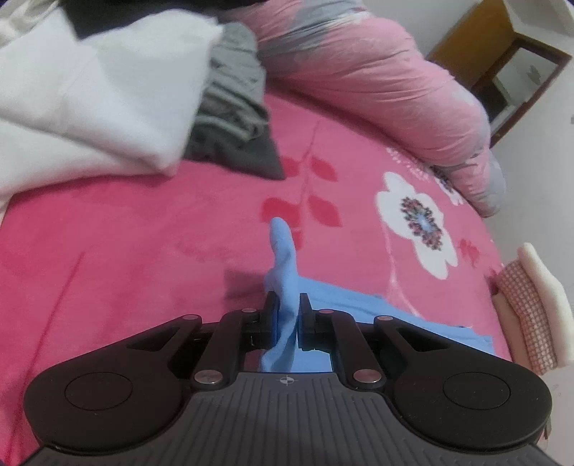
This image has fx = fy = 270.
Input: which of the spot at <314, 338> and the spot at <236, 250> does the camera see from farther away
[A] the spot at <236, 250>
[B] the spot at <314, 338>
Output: A
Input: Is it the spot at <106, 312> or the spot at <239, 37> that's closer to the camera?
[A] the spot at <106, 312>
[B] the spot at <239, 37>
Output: A
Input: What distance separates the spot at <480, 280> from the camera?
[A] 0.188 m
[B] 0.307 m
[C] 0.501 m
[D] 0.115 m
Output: C
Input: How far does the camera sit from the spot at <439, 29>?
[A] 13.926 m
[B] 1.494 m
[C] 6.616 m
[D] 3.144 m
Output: B
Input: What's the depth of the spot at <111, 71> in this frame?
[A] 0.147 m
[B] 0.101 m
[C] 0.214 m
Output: A
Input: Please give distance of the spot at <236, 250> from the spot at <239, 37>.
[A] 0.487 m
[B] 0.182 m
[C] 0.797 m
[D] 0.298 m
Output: D
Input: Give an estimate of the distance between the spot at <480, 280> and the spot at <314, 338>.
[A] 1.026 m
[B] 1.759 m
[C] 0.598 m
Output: C
